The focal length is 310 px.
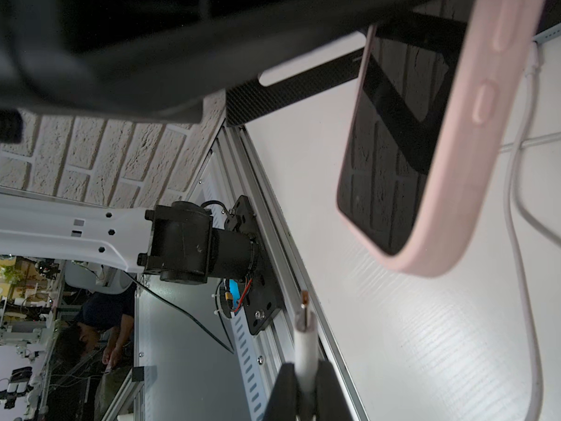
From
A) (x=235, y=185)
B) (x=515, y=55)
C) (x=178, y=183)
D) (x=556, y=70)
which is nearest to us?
(x=515, y=55)

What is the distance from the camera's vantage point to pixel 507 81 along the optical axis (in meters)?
0.063

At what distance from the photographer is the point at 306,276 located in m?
0.376

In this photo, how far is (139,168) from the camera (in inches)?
27.44

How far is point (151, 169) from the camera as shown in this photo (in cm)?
70.6

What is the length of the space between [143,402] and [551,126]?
861 mm

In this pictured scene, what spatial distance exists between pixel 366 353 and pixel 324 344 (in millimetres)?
55

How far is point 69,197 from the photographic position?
2.282 feet

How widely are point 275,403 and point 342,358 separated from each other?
26.1cm

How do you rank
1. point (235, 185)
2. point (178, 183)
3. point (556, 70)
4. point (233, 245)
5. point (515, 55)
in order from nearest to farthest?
point (515, 55) → point (556, 70) → point (233, 245) → point (235, 185) → point (178, 183)

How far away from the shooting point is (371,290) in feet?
0.956

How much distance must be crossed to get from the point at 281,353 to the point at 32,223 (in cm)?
28.6

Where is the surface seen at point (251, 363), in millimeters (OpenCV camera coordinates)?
(-37, 190, 427)

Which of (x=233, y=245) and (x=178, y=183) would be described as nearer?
(x=233, y=245)

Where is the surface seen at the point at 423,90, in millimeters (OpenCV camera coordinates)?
(37, -29, 78)

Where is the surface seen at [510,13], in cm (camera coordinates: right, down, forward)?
(4.8, -3.8, 5.9)

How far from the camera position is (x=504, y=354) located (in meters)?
0.193

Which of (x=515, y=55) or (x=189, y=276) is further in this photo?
(x=189, y=276)

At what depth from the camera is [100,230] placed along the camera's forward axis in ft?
1.147

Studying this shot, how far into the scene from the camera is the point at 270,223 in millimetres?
457

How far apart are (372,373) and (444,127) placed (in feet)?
0.855

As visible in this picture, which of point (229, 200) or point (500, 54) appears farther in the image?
point (229, 200)
